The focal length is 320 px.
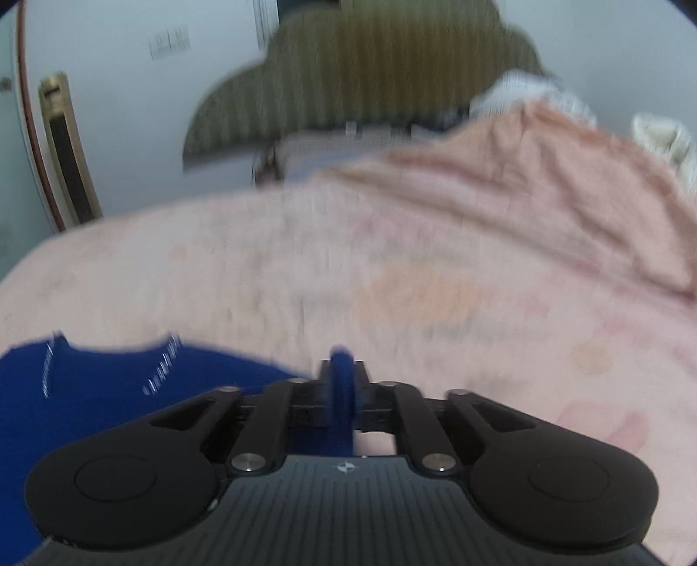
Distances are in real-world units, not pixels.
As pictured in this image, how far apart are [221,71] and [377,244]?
3.841ft

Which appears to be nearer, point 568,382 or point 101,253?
point 568,382

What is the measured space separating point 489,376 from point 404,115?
1.35 meters

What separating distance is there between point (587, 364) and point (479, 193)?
26.2cm

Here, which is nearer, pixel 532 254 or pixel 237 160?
pixel 532 254

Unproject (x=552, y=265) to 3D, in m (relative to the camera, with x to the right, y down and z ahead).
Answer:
(0.205, -0.026, 0.274)

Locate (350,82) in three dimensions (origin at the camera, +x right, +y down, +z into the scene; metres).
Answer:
(0.021, -0.850, 1.118)

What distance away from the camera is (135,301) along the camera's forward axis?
31.2cm

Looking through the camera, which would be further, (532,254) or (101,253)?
(101,253)

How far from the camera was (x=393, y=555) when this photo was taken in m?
0.04

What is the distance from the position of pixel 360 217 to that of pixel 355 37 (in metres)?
1.10

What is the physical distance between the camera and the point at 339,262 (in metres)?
0.33

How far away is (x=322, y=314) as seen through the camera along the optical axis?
0.27 metres

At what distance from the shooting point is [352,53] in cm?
104.4

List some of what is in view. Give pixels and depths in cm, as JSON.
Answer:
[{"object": "bedspread", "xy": [435, 270], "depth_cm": 29.7}, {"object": "rumpled peach blanket", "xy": [544, 183], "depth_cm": 39.5}]

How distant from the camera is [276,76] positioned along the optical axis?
3.409ft

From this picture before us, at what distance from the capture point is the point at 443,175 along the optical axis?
0.43 metres

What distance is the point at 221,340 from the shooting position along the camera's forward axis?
10.02 inches
